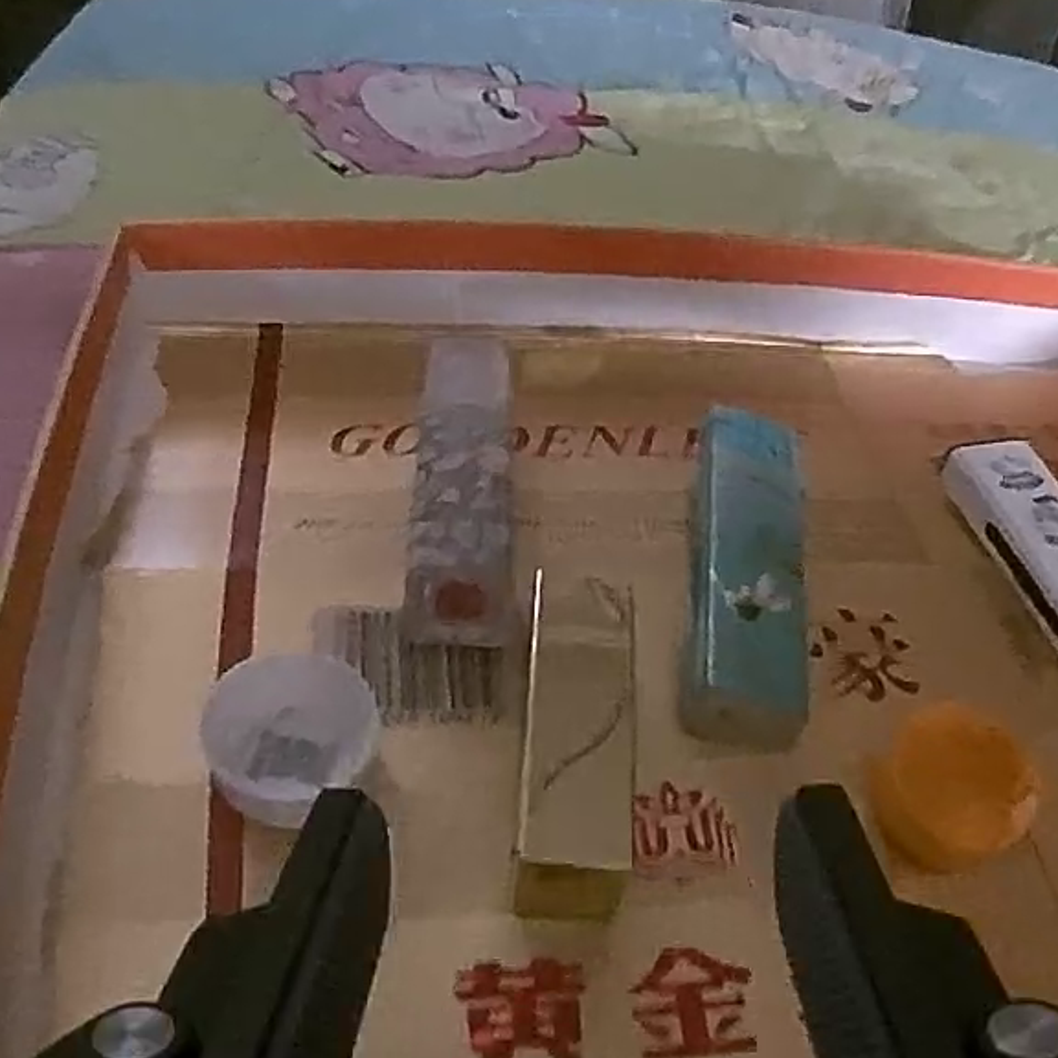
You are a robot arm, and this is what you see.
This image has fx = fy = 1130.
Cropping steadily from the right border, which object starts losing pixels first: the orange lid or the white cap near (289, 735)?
the orange lid
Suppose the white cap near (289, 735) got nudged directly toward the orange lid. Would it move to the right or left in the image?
right
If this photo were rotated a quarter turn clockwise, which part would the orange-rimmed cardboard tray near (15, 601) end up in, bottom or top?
top
